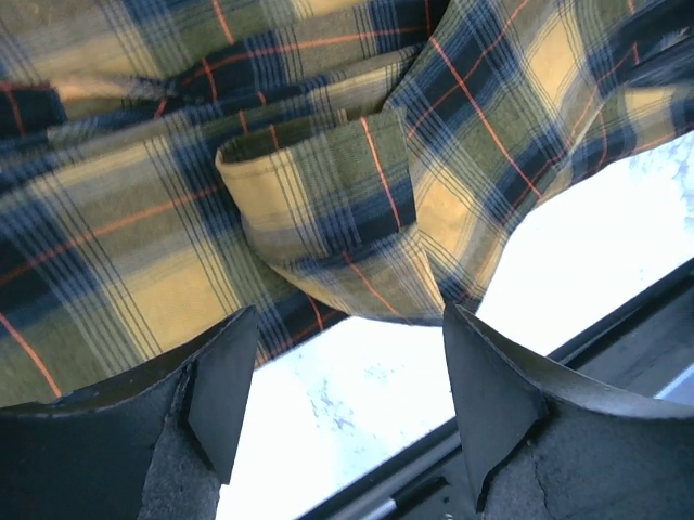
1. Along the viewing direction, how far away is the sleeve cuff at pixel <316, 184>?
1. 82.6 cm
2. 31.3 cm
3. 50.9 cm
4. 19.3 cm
4
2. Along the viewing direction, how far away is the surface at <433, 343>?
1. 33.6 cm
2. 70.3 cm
1
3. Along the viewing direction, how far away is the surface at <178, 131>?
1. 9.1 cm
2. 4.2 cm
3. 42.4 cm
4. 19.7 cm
4
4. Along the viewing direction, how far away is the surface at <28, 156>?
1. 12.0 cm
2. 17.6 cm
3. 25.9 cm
2
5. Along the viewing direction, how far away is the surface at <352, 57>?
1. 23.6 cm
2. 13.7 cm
1
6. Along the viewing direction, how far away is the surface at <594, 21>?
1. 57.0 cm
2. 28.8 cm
2
